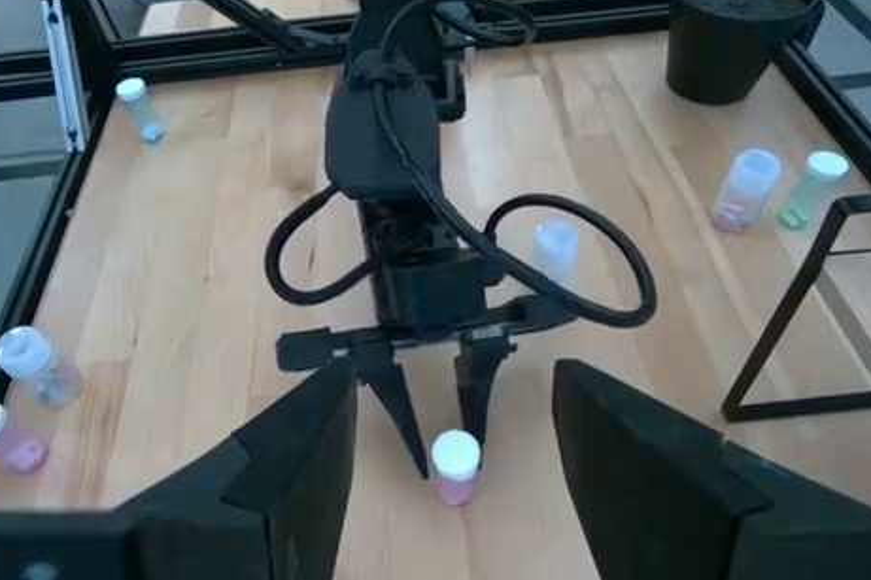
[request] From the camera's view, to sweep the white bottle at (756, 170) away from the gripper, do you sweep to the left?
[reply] no
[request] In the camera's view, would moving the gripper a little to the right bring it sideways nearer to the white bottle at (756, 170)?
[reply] yes
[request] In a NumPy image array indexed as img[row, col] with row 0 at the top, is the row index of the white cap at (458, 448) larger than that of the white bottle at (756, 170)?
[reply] yes
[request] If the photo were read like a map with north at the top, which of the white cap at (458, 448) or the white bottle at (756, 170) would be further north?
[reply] the white bottle
